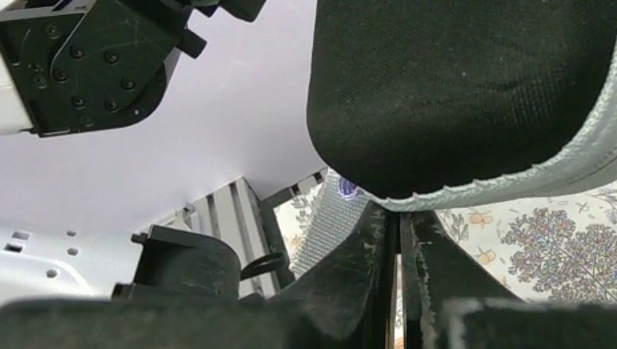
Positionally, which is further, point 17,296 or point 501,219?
point 501,219

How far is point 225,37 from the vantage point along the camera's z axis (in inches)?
24.82

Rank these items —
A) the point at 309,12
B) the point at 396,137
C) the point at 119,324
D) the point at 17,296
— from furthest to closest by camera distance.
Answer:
1. the point at 309,12
2. the point at 17,296
3. the point at 396,137
4. the point at 119,324

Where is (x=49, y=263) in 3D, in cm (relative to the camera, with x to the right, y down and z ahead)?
(-14.4, 4.9, 35.7)

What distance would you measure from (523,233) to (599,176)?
0.38 m

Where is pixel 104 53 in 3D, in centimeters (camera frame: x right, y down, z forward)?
(-8.6, -5.2, 26.0)

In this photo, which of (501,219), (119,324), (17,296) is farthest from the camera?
(501,219)

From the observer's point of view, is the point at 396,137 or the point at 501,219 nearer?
the point at 396,137

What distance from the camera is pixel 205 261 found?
0.39 meters

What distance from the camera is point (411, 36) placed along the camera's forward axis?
0.10m

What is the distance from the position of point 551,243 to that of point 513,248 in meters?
0.03

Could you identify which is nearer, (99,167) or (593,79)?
(593,79)

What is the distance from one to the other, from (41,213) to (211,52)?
259 mm

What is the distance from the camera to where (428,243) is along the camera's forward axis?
0.10m

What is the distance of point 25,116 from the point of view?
28.0cm

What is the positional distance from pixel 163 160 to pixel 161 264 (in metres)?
0.33

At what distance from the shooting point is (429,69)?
9.8cm

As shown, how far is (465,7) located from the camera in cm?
9.5

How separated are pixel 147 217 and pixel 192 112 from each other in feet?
0.48

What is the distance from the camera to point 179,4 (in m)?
0.27

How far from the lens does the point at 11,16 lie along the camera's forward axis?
0.839ft

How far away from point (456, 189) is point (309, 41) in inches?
22.40

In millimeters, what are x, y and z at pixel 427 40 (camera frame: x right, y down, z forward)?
(21, -24, 101)
